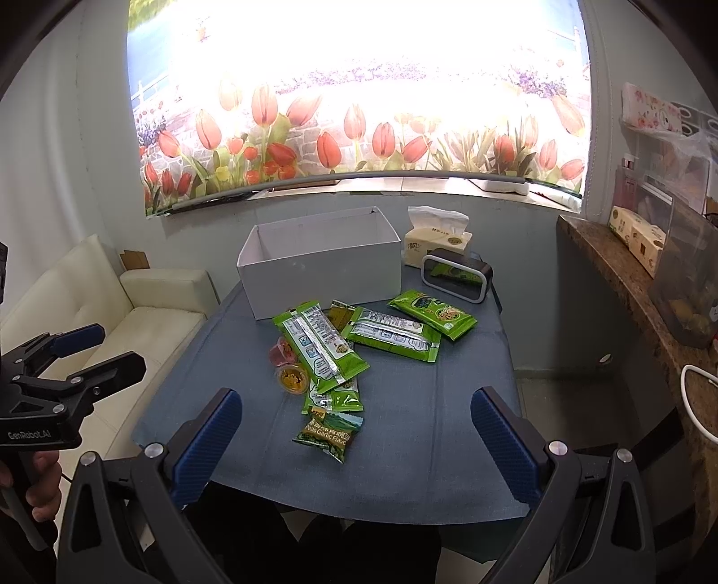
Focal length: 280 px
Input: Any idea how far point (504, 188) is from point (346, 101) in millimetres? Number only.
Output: 499
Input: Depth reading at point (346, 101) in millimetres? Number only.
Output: 538
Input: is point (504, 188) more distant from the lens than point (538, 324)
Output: No
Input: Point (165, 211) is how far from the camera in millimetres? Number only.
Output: 765
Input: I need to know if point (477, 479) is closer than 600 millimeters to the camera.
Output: Yes
